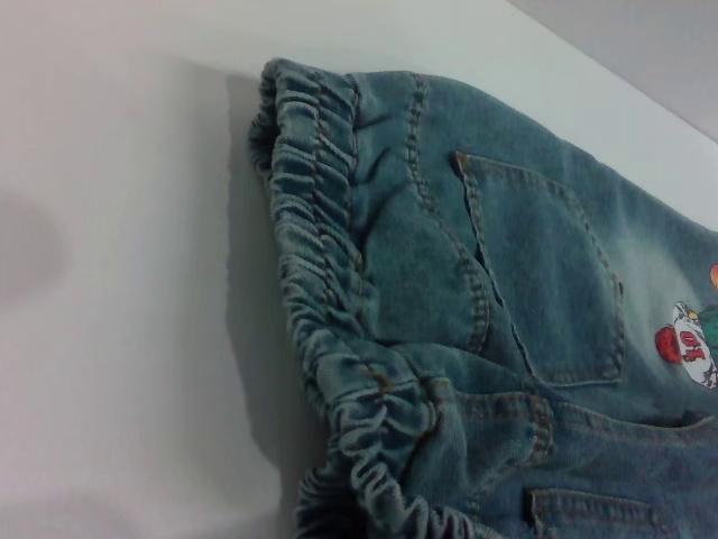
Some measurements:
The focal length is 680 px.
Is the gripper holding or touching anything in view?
No gripper is visible
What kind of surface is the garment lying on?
A plain white surface
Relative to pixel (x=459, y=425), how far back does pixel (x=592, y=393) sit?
4.6 inches
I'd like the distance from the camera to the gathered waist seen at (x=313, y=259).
10.1 inches
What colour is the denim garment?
The denim garment is blue.
